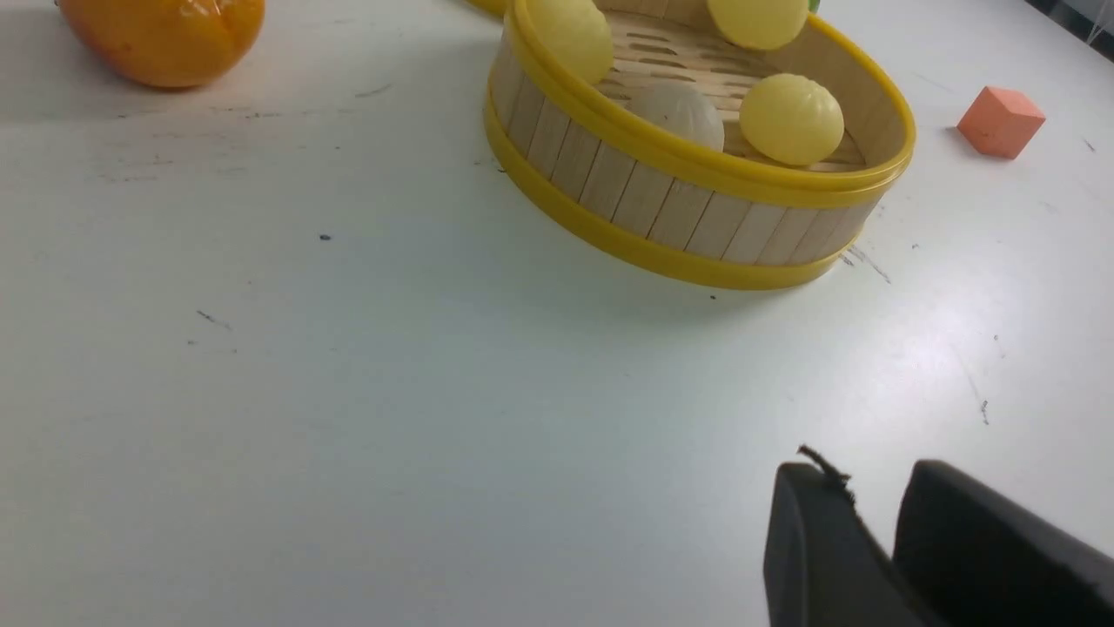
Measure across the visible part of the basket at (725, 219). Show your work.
Actual size: about 21.0 cm
Edges: (485, 112), (903, 169)
Apparent size = sqrt((903 - 485)^2 + (169 - 112)^2) = 422 px
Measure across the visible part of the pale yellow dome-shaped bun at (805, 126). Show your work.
Actual size: about 5.5 cm
Edges: (746, 96), (839, 143)
Apparent size = sqrt((839 - 746)^2 + (143 - 96)^2) = 104 px
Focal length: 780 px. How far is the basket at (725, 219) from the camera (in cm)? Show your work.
Distance = focal length * actual size / apparent size = 780 * 21.0 / 422 = 38.8 cm
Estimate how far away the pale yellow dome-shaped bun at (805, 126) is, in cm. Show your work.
Distance = focal length * actual size / apparent size = 780 * 5.5 / 104 = 41.2 cm
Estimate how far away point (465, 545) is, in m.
0.253
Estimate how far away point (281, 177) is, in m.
0.348
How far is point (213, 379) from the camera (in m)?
0.269
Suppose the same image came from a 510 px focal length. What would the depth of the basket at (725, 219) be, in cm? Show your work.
Distance = focal length * actual size / apparent size = 510 * 21.0 / 422 = 25.4 cm
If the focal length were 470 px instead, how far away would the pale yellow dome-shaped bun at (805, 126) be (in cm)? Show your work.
Distance = focal length * actual size / apparent size = 470 * 5.5 / 104 = 24.9 cm
